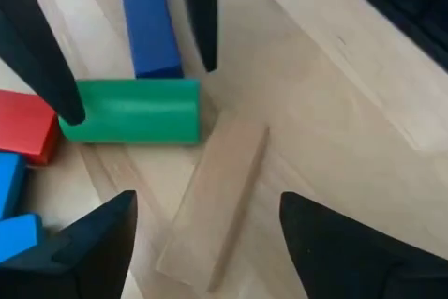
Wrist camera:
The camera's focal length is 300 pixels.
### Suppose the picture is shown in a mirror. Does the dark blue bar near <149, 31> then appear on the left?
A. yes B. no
B.

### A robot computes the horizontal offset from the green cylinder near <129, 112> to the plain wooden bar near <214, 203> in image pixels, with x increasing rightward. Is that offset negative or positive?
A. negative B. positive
B.

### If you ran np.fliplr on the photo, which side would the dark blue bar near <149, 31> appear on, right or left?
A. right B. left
A.

